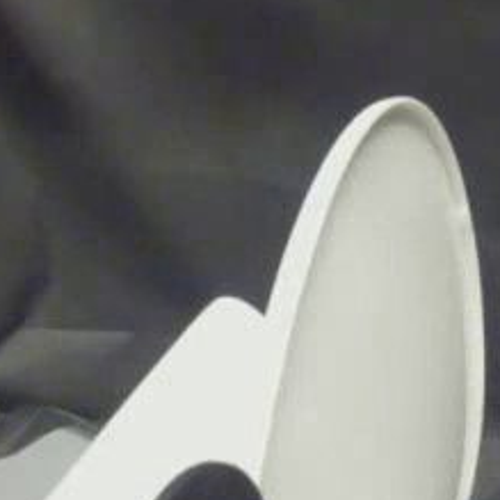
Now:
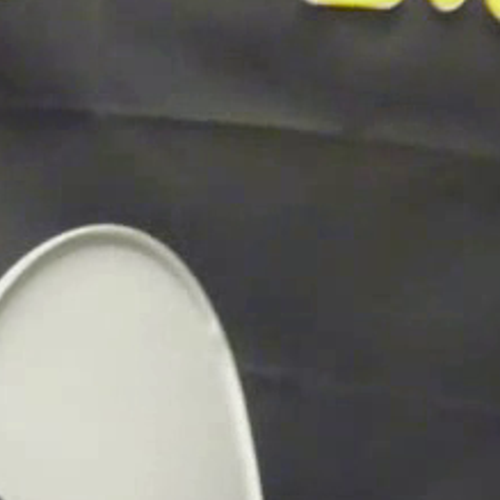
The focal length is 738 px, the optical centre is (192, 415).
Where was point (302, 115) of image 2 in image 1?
out of view
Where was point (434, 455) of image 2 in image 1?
out of view
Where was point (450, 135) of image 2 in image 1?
out of view
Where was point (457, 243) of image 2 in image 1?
out of view
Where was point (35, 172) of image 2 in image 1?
out of view
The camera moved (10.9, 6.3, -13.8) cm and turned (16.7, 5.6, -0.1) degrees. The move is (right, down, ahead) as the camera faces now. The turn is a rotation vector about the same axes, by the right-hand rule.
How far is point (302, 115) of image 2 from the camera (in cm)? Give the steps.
Match in image 1: out of view, so can't triangulate
Depth ≈ 89.0 cm
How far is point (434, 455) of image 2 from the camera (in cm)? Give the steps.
Match in image 1: out of view, so can't triangulate
Depth ≈ 106.8 cm
